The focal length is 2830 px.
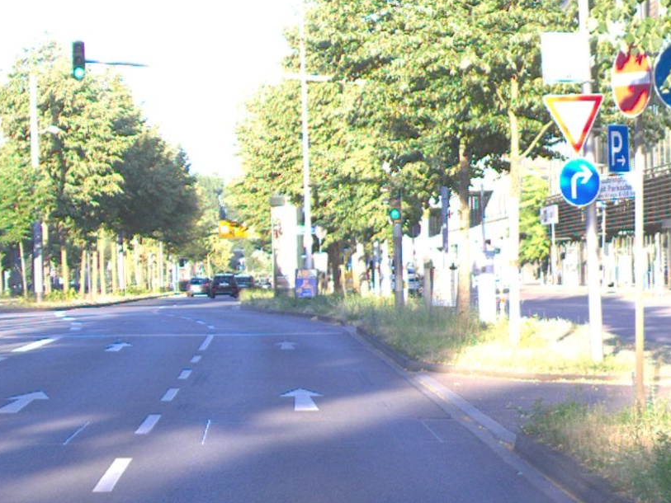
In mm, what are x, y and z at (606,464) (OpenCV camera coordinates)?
(1785, 1397, 18573)

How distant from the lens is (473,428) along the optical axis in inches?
997

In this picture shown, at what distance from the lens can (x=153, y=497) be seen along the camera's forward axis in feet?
59.3

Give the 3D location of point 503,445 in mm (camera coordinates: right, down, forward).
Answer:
(1358, 1564, 22850)

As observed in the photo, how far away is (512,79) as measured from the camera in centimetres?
3829

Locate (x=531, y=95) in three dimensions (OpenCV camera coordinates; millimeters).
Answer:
(2713, -2157, 39159)

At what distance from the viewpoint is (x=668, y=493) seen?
15.3 metres

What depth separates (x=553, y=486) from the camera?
18.9 meters

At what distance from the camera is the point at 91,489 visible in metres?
18.8

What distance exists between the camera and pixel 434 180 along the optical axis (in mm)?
56823

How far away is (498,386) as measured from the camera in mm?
31924

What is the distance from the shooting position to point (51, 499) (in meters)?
18.2
